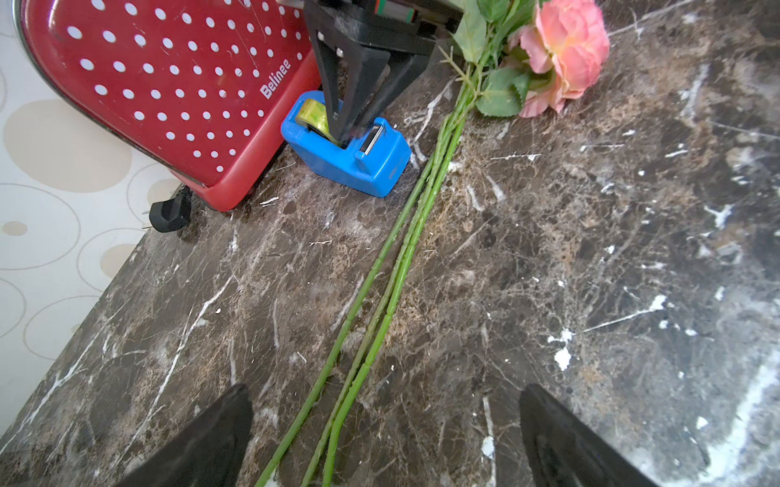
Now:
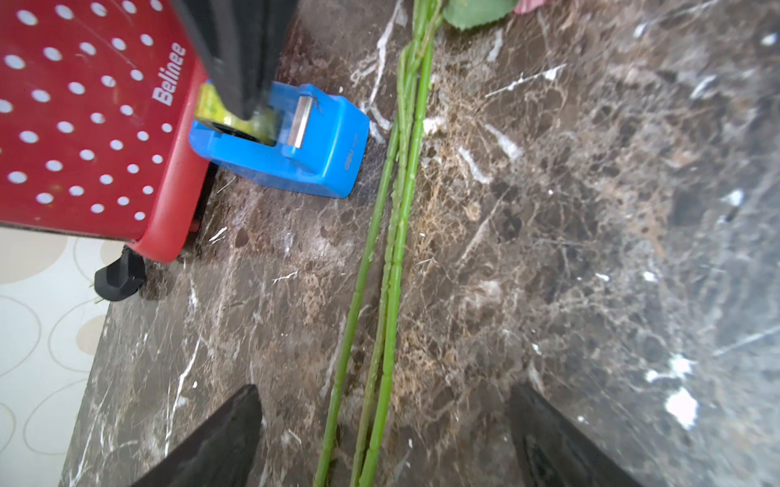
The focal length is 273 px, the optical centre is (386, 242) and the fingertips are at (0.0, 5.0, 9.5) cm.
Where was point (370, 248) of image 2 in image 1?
[394, 233]
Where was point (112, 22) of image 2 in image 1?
[254, 37]
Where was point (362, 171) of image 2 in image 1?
[398, 183]
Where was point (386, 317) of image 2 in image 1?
[396, 280]
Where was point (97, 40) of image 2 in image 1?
[242, 45]
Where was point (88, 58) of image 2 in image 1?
[233, 55]
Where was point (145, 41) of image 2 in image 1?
[269, 53]
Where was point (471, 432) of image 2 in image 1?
[436, 363]
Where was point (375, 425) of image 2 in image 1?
[370, 352]
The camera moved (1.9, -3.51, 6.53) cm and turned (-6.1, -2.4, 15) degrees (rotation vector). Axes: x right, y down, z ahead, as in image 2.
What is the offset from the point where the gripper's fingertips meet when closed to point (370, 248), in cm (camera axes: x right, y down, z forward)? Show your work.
Match in image 1: (394, 233)
Lens distortion: small
With the camera's turn undone = (394, 233) rotated by (6.1, 2.4, -15) degrees = (399, 201)
Shift in y = 201 − 248 = -47 px
Pixels from centre = 201 − 242 = -41 px
Depth = (focal length × move down − pixels from centre × move ahead) ÷ shift = (273 × (-3.51) − (-41) × 6.53) ÷ (-47) = (-958.23 − (-267.73)) ÷ (-47) = -690.5 ÷ (-47) = 14.7 cm
Right of the camera = (x − centre x) × depth ÷ focal length = (370 − 386) × 14.7 ÷ 273 = -0.9 cm
Down from the camera = (y − centre y) × depth ÷ focal length = (248 − 242) × 14.7 ÷ 273 = 0.3 cm
Offset = (right, down, depth) − fingertips = (-0.9, 0.3, 14.7) − (0.0, 5.0, 9.5) = (-0.9, -4.7, 5.2) cm
Would closing now pinch that exact spot? no
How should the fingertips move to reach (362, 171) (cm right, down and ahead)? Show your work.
Match in image 1: (398, 183)
Lens distortion: small
With the camera's turn undone = (398, 183) rotated by (6.1, 2.4, -15) degrees = (390, 149)
Shift in x = 390 − 362 = 28 px
Pixels from centre = 390 − 386 = 4 px
Depth = (focal length × move right − pixels from centre × move ahead) ÷ shift = (273 × 1.9 − 4 × 6.53) ÷ 28 = (518.7 − 26.12) ÷ 28 = 492.58 ÷ 28 = 17.6 cm
Right of the camera ≈ -1.6 cm
Down from the camera ≈ -4.3 cm
Offset = (right, down, depth) − fingertips = (-1.6, -4.3, 17.6) − (0.0, 5.0, 9.5) = (-1.6, -9.3, 8.1) cm
Would closing now pinch that exact spot? no
